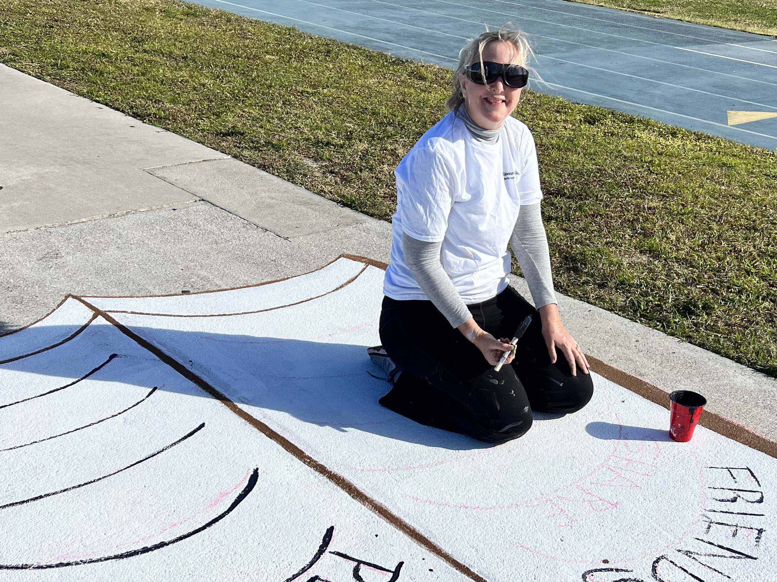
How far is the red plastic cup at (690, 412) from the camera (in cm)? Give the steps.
Endpoints: (687, 390), (687, 441)
True size ≈ 20.5 cm
Size in the image = 441 - 390 = 51 px
Focal length ≈ 980 px
Distance = focal length × true size / size in the image = 980 × 20.5 / 51 = 393.9 cm
